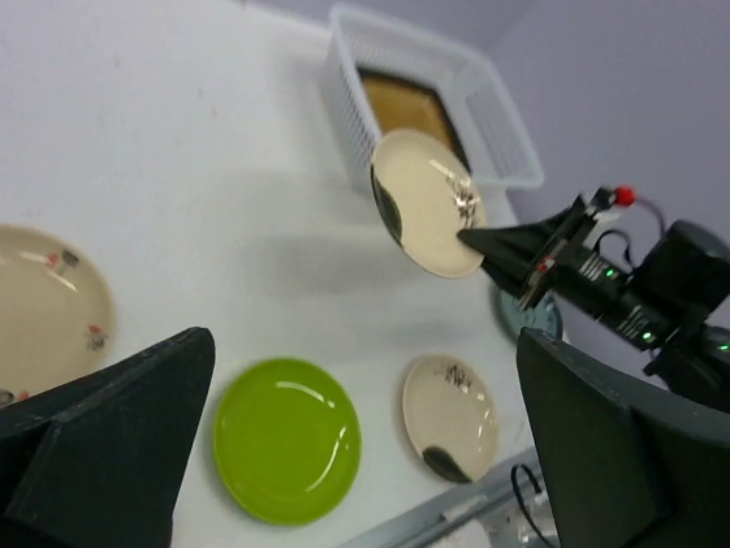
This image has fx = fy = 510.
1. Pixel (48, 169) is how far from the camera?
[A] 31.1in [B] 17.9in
[B]
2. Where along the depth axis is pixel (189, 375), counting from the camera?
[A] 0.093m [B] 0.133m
[B]
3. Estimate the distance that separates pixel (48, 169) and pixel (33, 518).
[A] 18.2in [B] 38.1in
[A]
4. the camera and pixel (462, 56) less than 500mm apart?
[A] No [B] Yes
[A]
